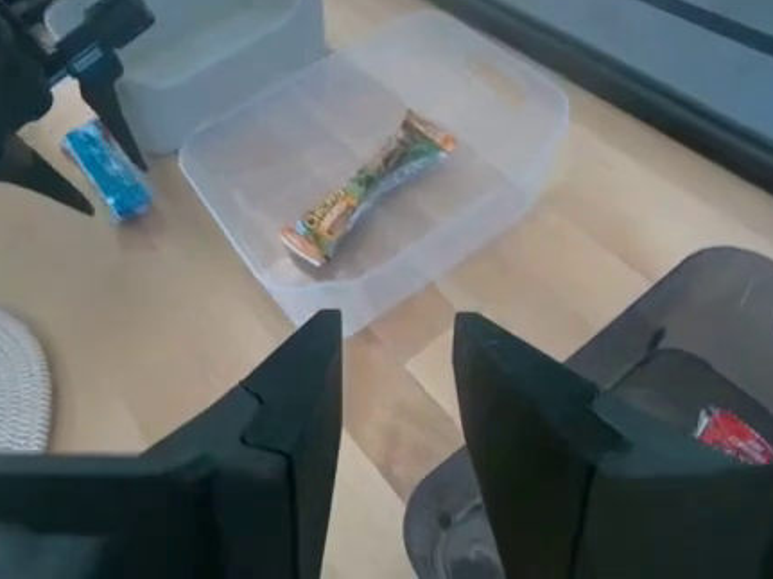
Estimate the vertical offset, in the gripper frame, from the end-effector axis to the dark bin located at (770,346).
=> Move the gripper 7.9 centimeters down.
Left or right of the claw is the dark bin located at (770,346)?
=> Looks like right.
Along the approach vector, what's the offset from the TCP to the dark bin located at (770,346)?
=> Around 14.1 centimeters to go.
